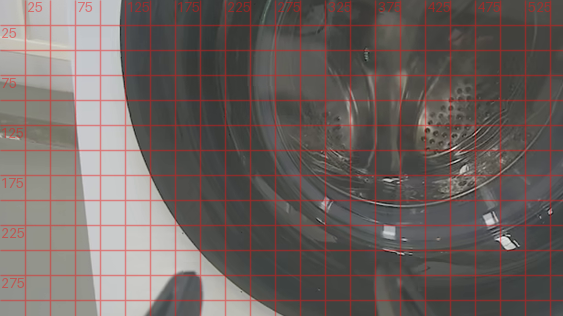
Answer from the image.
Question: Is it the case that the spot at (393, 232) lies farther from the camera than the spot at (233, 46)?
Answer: Yes.

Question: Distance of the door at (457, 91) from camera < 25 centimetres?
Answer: No.

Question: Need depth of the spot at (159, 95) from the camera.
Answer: The camera is 34.3 centimetres from the spot at (159, 95).

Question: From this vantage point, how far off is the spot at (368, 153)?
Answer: The depth is 41.3 centimetres.

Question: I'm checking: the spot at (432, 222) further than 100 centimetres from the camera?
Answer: No.

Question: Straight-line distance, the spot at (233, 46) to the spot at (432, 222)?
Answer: Around 24.0 centimetres.

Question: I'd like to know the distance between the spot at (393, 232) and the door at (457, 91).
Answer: Somewhere around 13.9 centimetres.

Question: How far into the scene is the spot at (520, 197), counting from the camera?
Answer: Around 39.7 centimetres.

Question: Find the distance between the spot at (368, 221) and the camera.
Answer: I'd say 41.8 centimetres.

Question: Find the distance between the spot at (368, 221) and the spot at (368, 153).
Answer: I'd say 6.4 centimetres.

